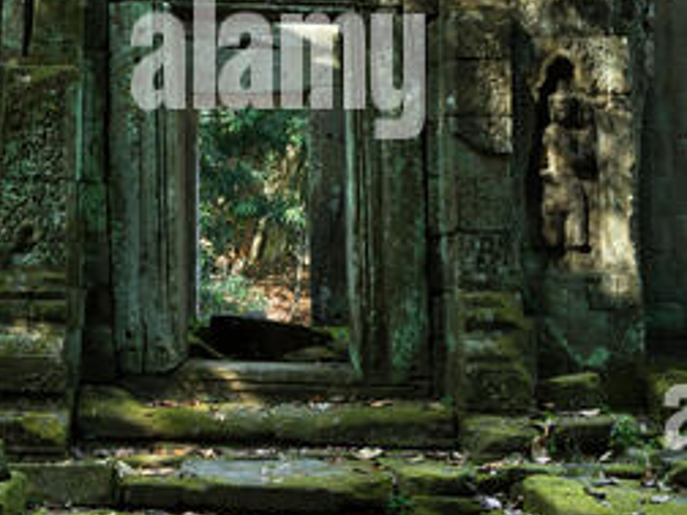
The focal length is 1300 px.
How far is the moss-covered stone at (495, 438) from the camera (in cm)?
643.4
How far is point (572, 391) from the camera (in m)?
7.051
